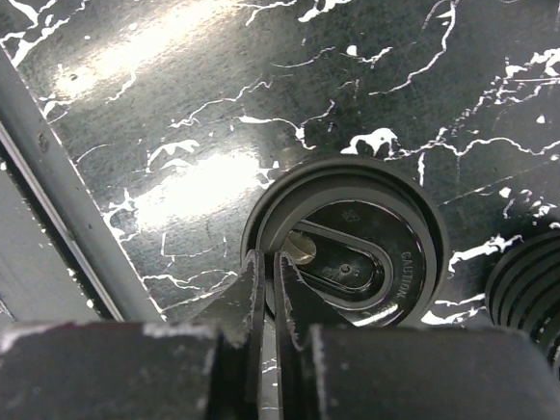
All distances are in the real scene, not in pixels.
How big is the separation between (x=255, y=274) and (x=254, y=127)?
0.471 feet

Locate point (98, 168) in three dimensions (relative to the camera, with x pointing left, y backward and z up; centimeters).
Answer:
(12.2, -25.1, 2.8)

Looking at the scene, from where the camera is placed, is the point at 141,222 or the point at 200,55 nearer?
the point at 200,55

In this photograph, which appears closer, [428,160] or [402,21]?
[402,21]

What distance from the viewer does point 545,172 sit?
24.5 cm

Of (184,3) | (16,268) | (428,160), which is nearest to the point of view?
(184,3)

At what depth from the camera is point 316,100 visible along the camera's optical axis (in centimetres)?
23.6

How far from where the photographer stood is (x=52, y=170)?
0.255 metres

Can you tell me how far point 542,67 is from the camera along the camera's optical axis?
228 millimetres

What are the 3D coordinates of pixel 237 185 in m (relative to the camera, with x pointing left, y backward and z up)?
(0.028, -0.253, 0.016)

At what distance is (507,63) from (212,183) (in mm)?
197

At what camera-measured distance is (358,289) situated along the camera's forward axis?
0.161 meters

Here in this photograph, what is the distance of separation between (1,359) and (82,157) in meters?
0.248

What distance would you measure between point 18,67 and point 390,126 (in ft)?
0.784

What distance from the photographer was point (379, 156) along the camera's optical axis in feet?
0.804

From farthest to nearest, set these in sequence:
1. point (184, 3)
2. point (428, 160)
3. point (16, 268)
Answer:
point (16, 268), point (428, 160), point (184, 3)

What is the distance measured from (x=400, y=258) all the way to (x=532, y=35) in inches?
6.75

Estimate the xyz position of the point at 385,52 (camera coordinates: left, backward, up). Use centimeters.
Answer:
(-6.3, -22.7, 9.5)

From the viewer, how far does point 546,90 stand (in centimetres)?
23.1

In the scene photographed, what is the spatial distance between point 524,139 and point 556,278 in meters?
0.089

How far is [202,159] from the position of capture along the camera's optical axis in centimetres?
24.8

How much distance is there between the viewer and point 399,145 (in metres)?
0.243

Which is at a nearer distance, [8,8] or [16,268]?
[8,8]
